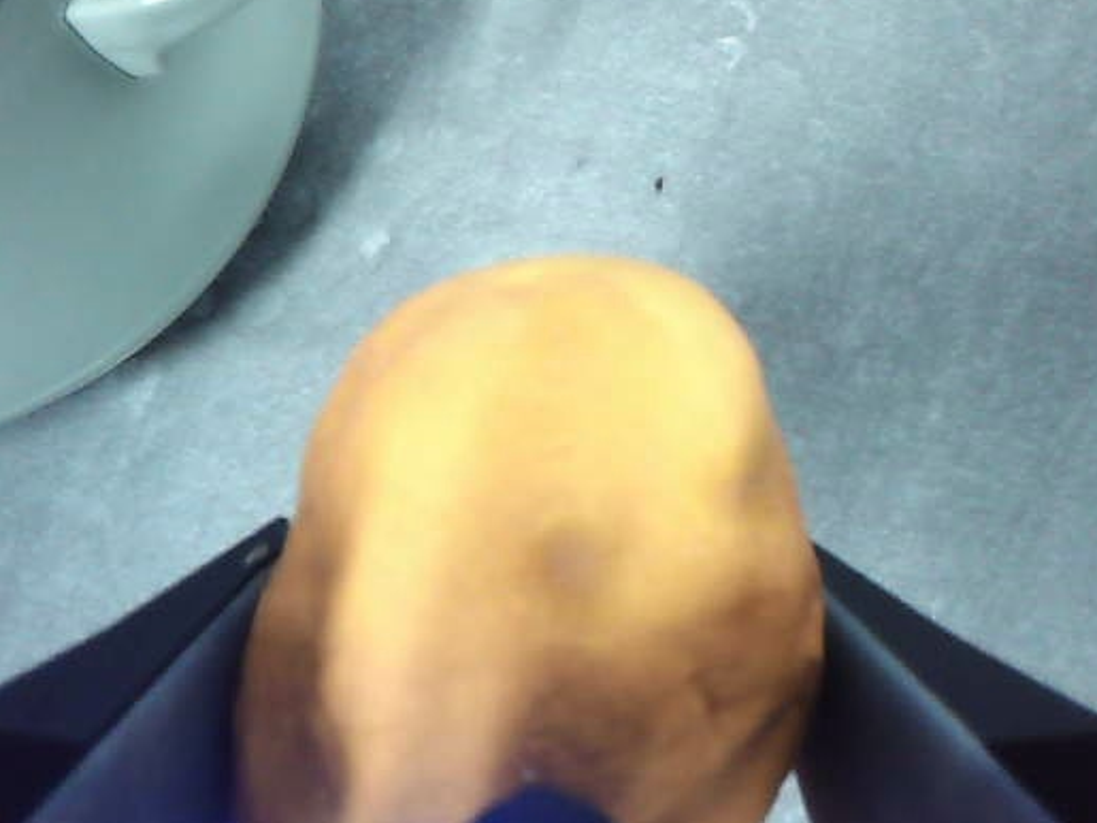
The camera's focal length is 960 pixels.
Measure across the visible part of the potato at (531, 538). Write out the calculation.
True size ≈ 5.1 cm
Edges: (531, 259), (531, 779)
Apparent size = 779 − 259 = 520 px
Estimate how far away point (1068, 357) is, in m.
0.263
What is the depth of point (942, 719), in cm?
8.4
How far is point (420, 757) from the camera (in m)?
0.077
